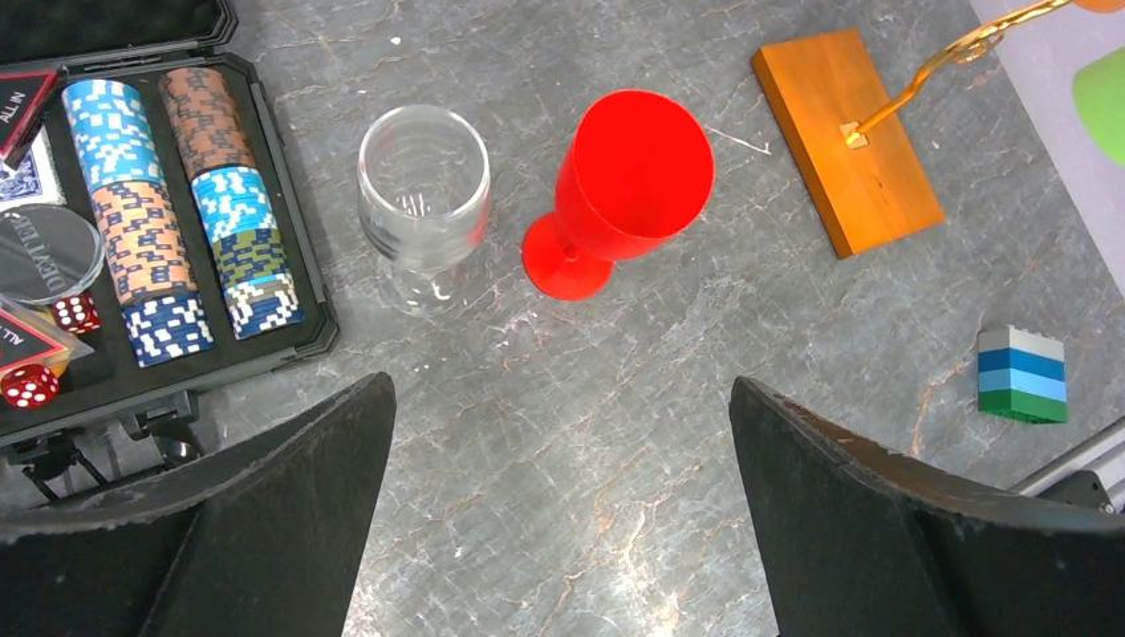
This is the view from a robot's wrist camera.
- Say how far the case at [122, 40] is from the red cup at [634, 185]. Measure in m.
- 0.335 meters
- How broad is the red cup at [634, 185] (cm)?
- 7.3 centimeters
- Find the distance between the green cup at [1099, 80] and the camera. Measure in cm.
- 38.5 centimeters
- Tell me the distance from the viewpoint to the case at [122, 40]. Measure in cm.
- 35.7 centimeters
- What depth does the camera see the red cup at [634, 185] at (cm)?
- 36.6 centimeters
